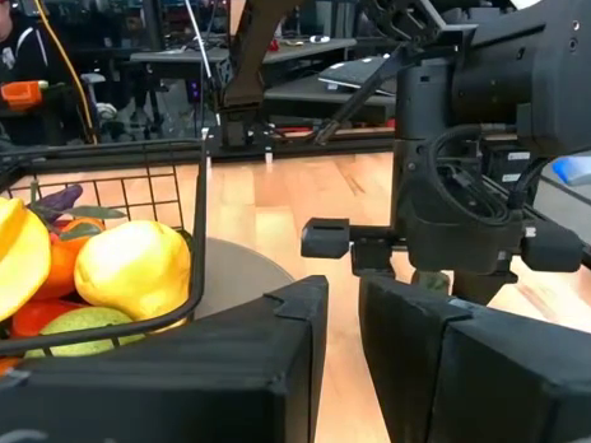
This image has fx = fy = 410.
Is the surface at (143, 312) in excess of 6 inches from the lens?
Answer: Yes
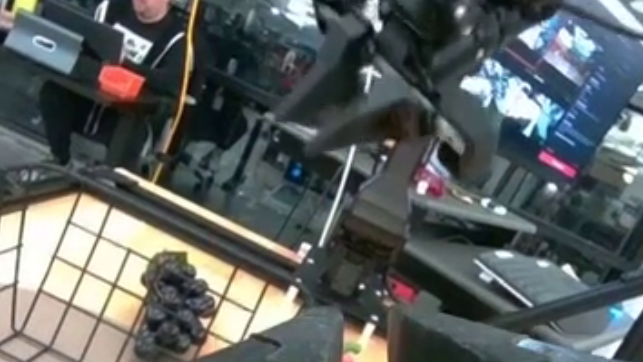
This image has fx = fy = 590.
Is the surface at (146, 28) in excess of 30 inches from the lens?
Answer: Yes
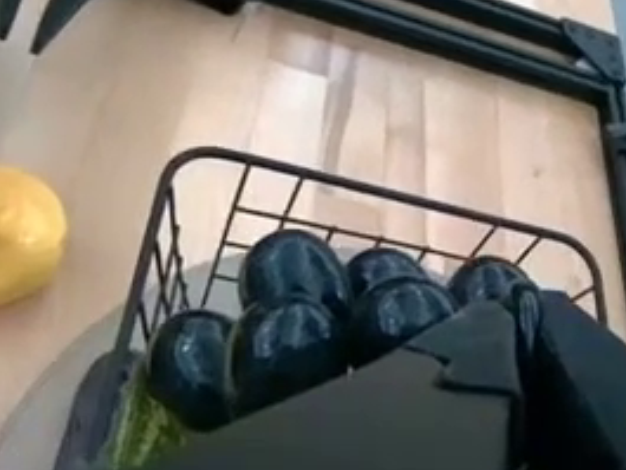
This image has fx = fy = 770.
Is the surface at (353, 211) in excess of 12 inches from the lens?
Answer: Yes
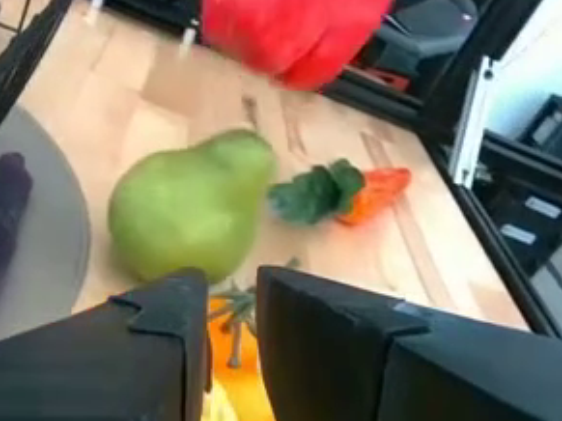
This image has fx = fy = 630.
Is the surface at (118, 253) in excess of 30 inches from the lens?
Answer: No
